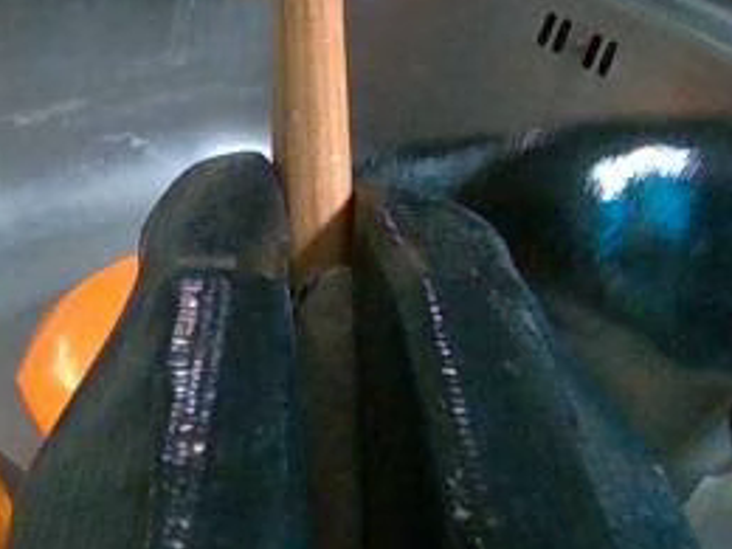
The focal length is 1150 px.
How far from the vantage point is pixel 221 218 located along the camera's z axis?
8.8 cm

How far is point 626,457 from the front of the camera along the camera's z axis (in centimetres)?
6.9

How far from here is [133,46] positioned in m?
0.611

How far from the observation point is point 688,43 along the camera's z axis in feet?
2.013

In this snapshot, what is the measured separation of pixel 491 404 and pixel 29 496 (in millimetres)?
27

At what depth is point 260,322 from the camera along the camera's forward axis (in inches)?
2.89

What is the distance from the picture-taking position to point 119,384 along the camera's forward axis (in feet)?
0.224

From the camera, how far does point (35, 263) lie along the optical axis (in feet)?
1.880

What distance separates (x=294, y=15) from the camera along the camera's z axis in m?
0.107

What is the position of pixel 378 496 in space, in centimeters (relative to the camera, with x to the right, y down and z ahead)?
(0.1, 1.3, 7.3)

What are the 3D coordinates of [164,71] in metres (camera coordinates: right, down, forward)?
(-0.115, -0.115, 0.640)

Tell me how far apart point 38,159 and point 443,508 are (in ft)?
1.853

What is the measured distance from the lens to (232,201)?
9.1 centimetres

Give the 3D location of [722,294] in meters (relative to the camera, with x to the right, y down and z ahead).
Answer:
(0.040, 0.002, 0.138)
